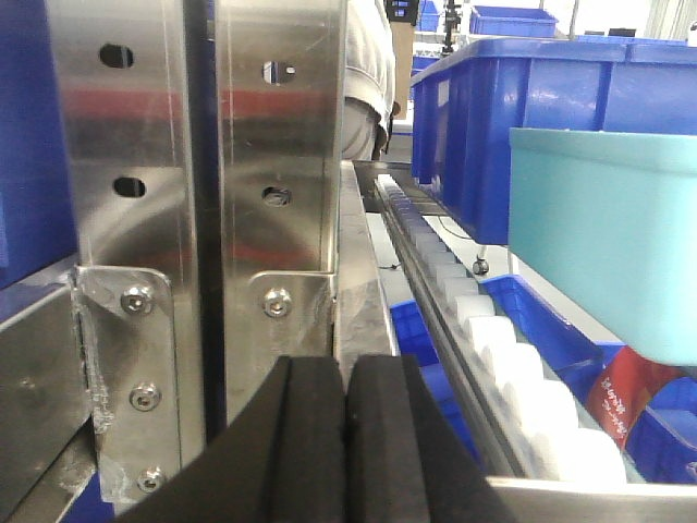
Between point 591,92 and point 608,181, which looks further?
point 591,92

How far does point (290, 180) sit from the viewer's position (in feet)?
0.709

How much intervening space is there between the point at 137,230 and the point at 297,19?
107 millimetres

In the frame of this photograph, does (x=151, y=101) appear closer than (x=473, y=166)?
Yes

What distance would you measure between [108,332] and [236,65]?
135mm

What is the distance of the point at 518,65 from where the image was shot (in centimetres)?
44.0

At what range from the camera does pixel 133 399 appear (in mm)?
255

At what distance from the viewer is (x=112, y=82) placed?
21.0 centimetres

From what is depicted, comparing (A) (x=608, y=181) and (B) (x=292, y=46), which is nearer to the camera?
(B) (x=292, y=46)

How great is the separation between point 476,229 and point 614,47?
0.607 ft

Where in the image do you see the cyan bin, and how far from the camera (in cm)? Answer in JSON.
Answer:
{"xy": [611, 240], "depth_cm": 29.5}

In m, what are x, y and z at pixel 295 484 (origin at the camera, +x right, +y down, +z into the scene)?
(-0.005, 0.034, 0.075)

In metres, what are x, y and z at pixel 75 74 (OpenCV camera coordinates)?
(-0.098, -0.062, 0.206)

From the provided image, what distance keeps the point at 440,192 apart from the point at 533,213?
0.226 meters

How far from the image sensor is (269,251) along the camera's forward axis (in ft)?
0.755

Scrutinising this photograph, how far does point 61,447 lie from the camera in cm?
25.3

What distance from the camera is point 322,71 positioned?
0.213 meters

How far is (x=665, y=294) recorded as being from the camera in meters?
0.252
